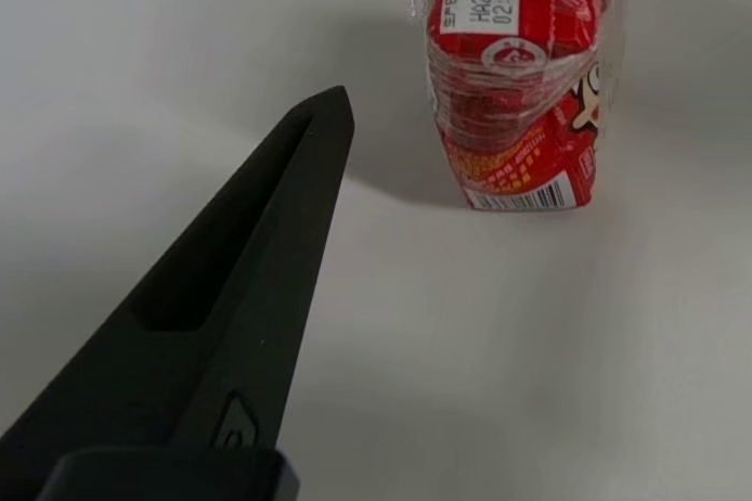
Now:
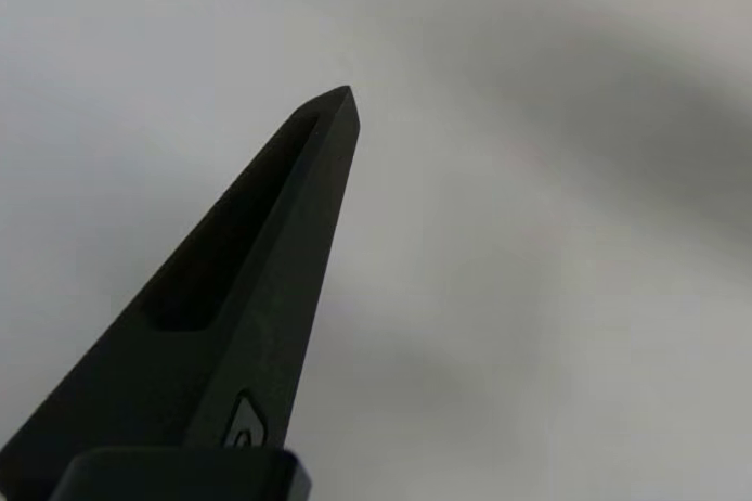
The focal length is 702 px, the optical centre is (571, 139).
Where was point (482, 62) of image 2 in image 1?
[382, 22]
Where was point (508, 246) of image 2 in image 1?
[504, 305]
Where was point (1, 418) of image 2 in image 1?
out of view
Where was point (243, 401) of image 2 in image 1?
on the gripper
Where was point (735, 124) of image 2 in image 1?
out of view
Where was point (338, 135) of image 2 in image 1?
on the gripper
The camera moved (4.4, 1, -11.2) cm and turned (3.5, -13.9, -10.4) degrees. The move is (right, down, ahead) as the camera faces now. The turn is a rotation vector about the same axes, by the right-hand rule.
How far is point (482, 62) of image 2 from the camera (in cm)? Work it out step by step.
Same point in image 1: (382, 22)
Lens distortion: small
Corrected for the turn = (382, 22) rotated by (-3.5, 13.9, 10.4) degrees = (576, 53)
Disparity in x = 576 − 482 = 94 px
Pixels from centre = 576 − 571 = 5 px
Depth = (focal length × move right − pixels from centre × move ahead) ÷ disparity = (702 × 4.4 − 5 × (-11.2)) ÷ 94 = (3088.8 − (-56)) ÷ 94 = 3144.8 ÷ 94 = 33.5 cm
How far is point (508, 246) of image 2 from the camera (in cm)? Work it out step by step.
Same point in image 1: (504, 305)
Lens distortion: small
Corrected for the turn = (504, 305) rotated by (-3.5, 13.9, 10.4) degrees = (641, 352)
Disparity in x = 641 − 508 = 133 px
Pixels from centre = 641 − 571 = 70 px
Depth = (focal length × move right − pixels from centre × move ahead) ÷ disparity = (702 × 4.4 − 70 × (-11.2)) ÷ 133 = (3088.8 − (-784)) ÷ 133 = 3872.8 ÷ 133 = 29.1 cm
